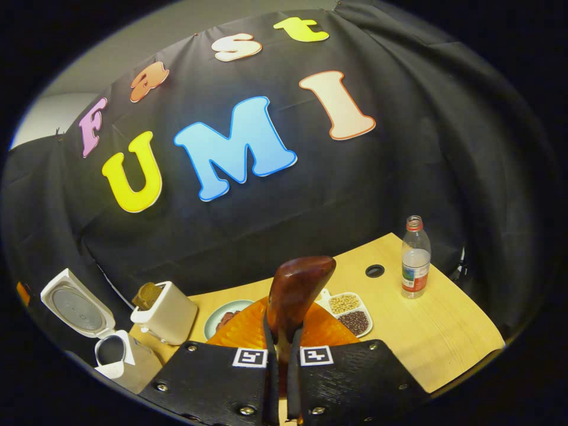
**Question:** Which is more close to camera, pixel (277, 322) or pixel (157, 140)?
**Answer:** pixel (277, 322)

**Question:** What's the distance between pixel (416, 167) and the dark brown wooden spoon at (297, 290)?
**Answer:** 24.6 inches

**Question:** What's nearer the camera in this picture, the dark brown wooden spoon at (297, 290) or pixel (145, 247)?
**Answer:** the dark brown wooden spoon at (297, 290)

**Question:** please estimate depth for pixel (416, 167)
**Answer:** 19.3 inches

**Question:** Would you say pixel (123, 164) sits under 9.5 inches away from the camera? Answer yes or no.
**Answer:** no

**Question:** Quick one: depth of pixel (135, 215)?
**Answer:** 23.2 inches

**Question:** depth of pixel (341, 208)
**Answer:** 22.1 inches

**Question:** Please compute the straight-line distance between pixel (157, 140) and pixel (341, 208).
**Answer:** 27.3 inches

